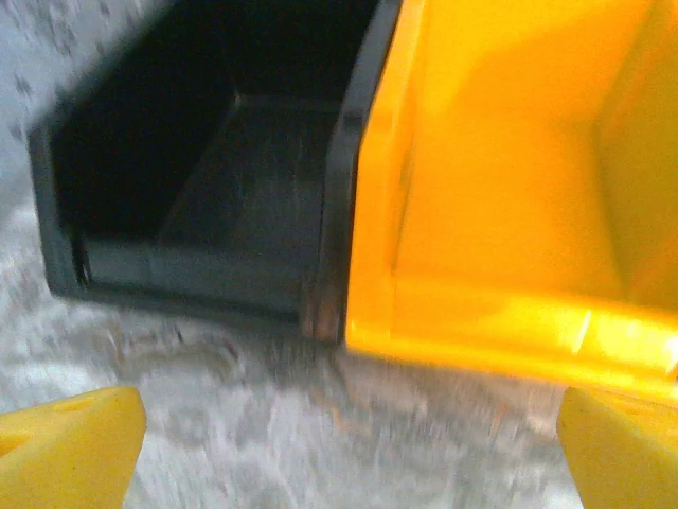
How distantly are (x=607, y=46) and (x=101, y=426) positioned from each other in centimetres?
25.4

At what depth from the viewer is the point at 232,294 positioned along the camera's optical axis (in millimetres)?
151

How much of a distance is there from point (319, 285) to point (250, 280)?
26 millimetres

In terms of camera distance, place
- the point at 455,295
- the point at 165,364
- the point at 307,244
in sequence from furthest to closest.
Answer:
the point at 307,244, the point at 165,364, the point at 455,295

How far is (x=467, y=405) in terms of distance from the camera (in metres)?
0.158

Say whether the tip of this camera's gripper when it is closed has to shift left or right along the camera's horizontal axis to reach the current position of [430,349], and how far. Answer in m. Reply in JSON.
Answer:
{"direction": "right", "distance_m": 0.026}

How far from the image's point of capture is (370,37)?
0.164m

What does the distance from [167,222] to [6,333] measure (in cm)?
8.7

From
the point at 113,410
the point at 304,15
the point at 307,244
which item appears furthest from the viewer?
the point at 304,15

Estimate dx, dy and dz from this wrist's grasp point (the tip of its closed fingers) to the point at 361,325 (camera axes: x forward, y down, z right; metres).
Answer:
(0.044, -0.012, 0.004)

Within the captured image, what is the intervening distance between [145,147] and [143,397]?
0.113m

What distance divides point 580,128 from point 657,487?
22.1cm

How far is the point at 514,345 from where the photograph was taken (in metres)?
0.130

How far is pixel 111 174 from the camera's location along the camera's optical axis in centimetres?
17.7

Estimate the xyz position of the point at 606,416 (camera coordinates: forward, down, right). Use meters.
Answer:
(0.077, 0.030, 0.049)

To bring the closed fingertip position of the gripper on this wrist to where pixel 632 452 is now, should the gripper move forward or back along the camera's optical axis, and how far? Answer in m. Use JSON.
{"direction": "back", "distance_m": 0.023}

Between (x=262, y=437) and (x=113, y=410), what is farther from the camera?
(x=262, y=437)

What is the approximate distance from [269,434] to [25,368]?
114mm

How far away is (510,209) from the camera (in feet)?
0.682

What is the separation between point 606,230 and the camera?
196 mm

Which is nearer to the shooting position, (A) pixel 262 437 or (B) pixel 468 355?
(B) pixel 468 355

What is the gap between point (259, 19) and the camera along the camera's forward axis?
0.765ft

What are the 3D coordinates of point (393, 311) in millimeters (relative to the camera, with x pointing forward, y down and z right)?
(134, 18, 16)

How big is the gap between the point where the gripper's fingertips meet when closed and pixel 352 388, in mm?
74

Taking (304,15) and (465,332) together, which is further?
(304,15)

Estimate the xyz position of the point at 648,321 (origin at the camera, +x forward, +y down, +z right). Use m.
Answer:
(0.123, 0.020, 0.091)

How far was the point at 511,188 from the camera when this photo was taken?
0.709ft
